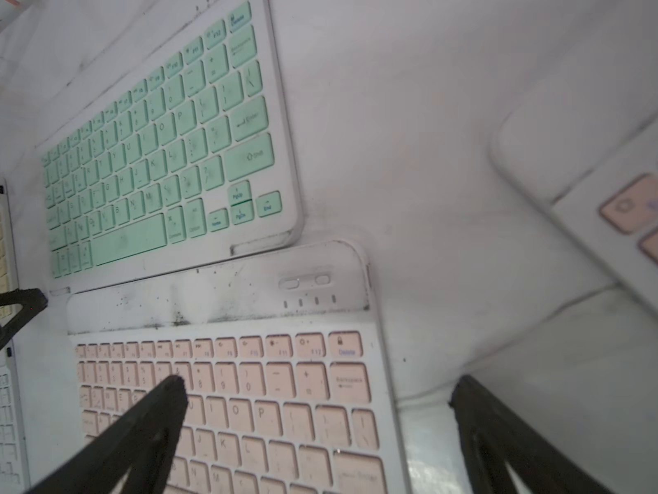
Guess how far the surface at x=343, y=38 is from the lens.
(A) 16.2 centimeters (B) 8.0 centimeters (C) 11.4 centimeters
C
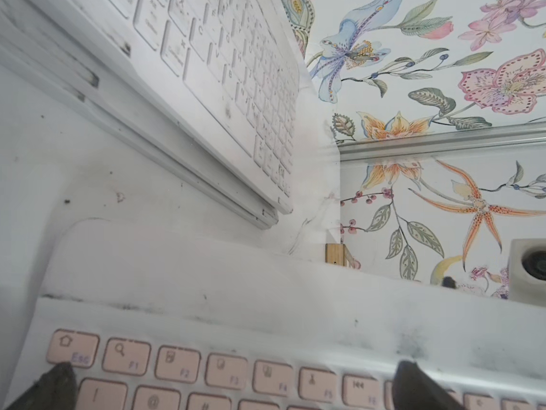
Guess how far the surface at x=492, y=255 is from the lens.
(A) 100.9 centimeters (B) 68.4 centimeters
B
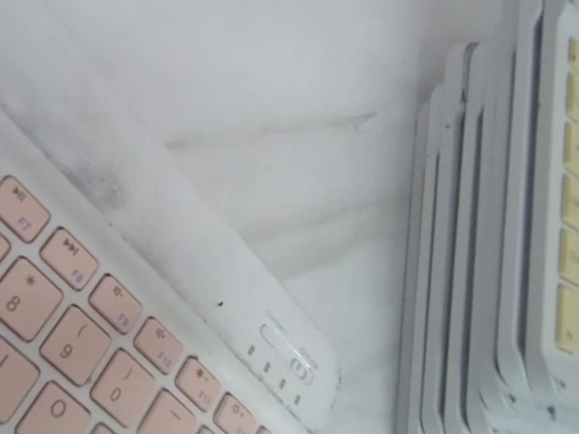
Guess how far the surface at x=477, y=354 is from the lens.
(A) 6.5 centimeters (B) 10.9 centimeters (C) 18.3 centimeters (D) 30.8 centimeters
C
